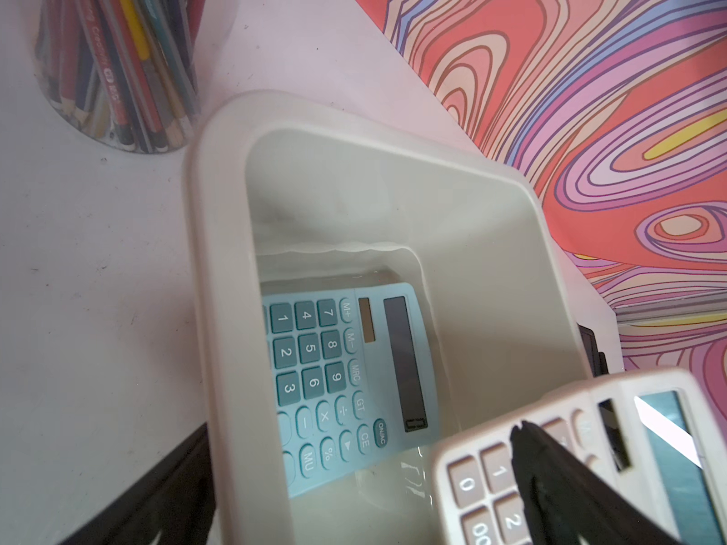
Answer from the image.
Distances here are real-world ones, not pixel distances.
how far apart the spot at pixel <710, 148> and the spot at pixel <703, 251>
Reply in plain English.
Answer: The distance from the spot at pixel <710, 148> to the spot at pixel <703, 251> is 25.7 cm.
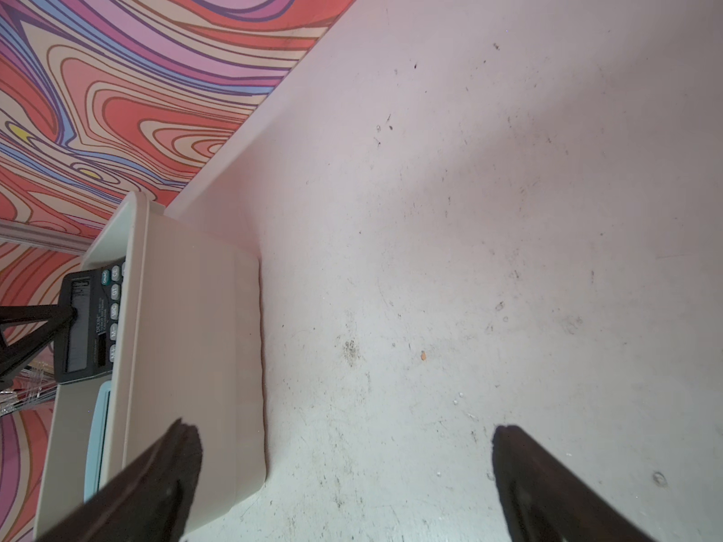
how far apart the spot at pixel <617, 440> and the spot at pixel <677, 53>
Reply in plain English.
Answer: The distance from the spot at pixel <617, 440> to the spot at pixel <677, 53> is 19.7 cm.
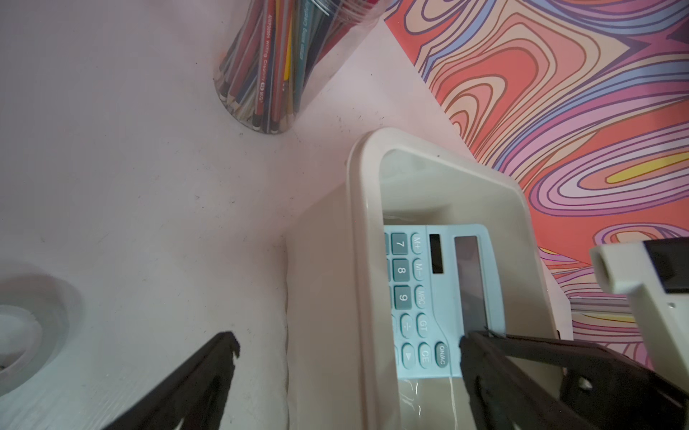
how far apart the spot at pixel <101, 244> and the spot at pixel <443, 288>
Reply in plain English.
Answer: The distance from the spot at pixel <101, 244> to the spot at pixel <443, 288> is 25.1 cm.
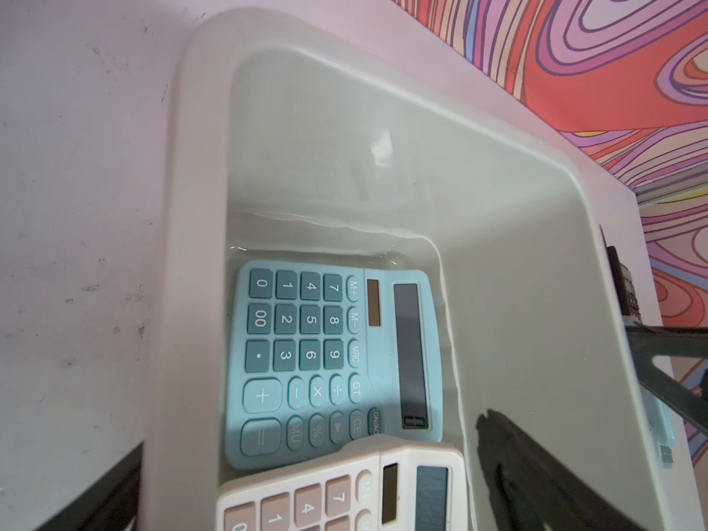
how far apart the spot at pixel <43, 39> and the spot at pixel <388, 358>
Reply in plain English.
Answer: The distance from the spot at pixel <43, 39> to the spot at pixel <388, 358> is 29.7 cm.
